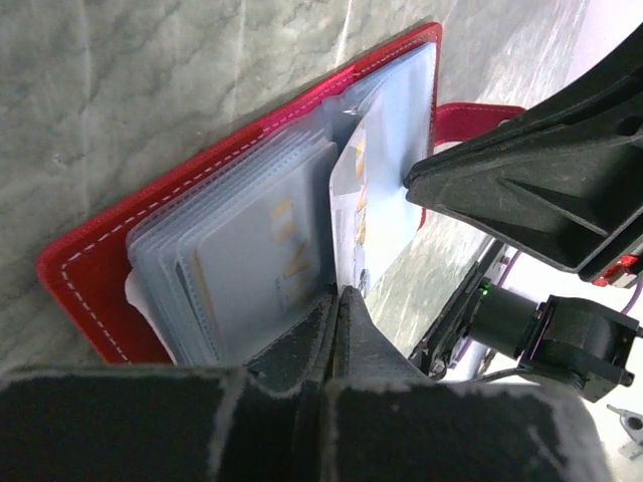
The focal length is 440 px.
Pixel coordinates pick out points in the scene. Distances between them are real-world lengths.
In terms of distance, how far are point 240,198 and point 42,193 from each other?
0.122 ft

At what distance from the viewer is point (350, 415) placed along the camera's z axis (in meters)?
0.03

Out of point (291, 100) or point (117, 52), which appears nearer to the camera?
point (117, 52)

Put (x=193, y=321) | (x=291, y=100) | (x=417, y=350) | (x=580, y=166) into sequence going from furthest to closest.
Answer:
(x=417, y=350), (x=580, y=166), (x=291, y=100), (x=193, y=321)

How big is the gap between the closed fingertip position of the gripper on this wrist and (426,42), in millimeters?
102

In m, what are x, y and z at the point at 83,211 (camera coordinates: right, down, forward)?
(-0.046, -0.006, 0.088)

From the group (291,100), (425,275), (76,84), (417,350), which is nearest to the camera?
(76,84)

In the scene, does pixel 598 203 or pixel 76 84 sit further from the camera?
pixel 598 203

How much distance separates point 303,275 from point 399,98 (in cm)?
7.3

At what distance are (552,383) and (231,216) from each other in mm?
371

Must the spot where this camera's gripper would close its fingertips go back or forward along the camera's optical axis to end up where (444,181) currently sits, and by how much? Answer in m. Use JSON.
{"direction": "forward", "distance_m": 0.021}

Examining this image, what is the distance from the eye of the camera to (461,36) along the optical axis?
19.8 centimetres

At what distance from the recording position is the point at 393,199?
178 millimetres

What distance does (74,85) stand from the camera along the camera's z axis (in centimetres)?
7.8

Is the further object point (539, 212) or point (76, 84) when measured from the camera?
point (539, 212)

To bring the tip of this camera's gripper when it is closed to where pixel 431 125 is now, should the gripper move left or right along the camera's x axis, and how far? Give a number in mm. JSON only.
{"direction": "right", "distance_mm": 42}

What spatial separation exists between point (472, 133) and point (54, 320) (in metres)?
0.18

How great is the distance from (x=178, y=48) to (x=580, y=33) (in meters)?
0.54

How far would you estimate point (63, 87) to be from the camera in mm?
77

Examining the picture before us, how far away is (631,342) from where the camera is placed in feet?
1.14

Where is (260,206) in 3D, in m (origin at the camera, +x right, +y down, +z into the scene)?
(-0.014, -0.008, 0.106)

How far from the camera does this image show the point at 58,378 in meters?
0.04

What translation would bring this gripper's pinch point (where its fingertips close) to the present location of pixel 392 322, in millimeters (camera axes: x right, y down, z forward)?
(38, 34, 125)

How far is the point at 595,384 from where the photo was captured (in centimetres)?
34.5

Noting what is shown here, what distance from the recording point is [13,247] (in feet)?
0.26

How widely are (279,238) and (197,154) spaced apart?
0.096 feet

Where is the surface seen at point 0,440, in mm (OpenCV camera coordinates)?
(-23, 14, 33)
